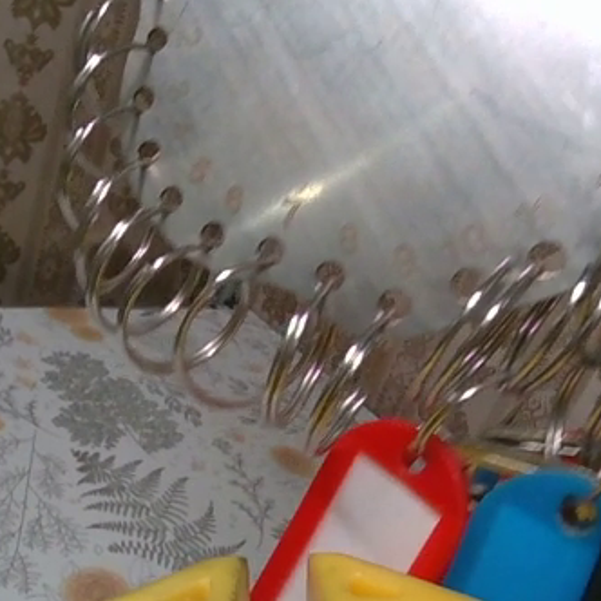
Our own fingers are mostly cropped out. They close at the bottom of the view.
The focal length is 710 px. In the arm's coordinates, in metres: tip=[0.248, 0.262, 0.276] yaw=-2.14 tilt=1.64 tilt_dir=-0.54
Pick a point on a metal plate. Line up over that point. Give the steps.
Metal plate: at (437, 102)
Going straight down, the gripper lands: below the image
Error right in the image ≈ 0.001 m
Error up in the image ≈ 0.021 m
Image right, in the arm's axes = (cos(yaw), sin(yaw)) = (cos(-2.14), sin(-2.14)) = (-0.539, -0.842)
Image up, in the arm's axes = (-sin(yaw), cos(yaw)) = (0.842, -0.539)
Move = error right × image right + error up × image up = 0.001 × (-0.539, -0.842) + 0.021 × (0.842, -0.539) = (0.017, -0.012) m
Goal = tip + move = (0.248, 0.262) + (0.017, -0.012) = (0.265, 0.250) m
Length of the move = √(0.017² + (-0.012)²) = 0.021 m
Lined up already (within 0.02 m)? 0.021 ≥ 0.02, so no
